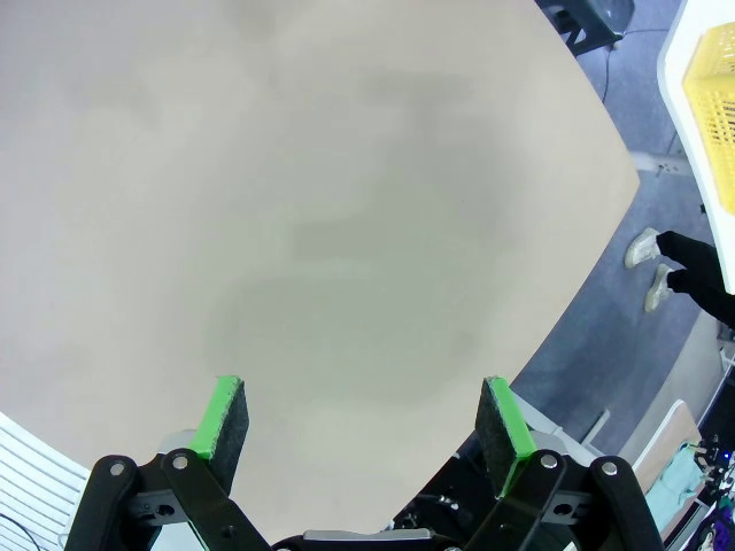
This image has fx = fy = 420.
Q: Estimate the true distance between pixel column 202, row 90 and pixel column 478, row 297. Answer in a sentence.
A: The direct distance between pixel column 202, row 90 and pixel column 478, row 297 works out to 289 millimeters.
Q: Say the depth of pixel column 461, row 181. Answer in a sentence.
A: Pixel column 461, row 181 is at a depth of 339 millimeters.
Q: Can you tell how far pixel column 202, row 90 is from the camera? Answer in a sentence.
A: Pixel column 202, row 90 is at a depth of 249 millimeters.
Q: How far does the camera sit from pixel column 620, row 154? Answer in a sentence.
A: The camera sees pixel column 620, row 154 at a depth of 405 millimeters.
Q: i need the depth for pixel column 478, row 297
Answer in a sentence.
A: The camera sees pixel column 478, row 297 at a depth of 375 millimeters.
